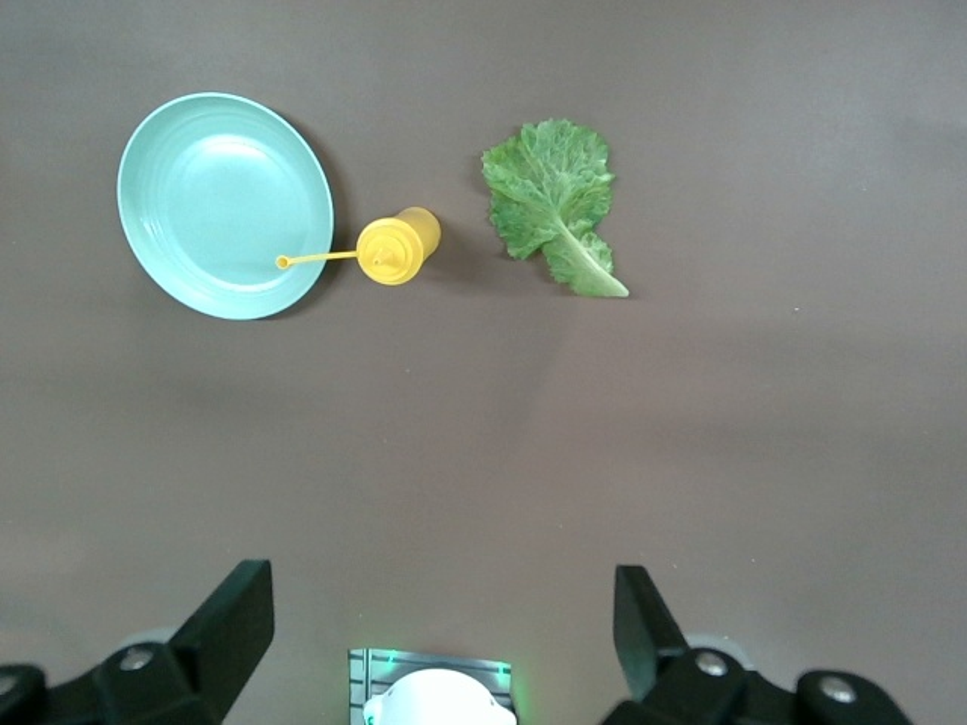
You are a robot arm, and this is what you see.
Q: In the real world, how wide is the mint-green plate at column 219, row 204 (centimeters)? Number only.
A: 19.8
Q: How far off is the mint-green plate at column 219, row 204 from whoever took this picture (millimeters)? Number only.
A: 543
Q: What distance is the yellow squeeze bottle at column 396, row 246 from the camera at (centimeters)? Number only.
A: 40.4
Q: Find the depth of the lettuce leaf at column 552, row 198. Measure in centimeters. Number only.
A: 51.2
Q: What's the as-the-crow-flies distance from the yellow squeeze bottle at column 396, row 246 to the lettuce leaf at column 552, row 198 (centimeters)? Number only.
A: 17.4
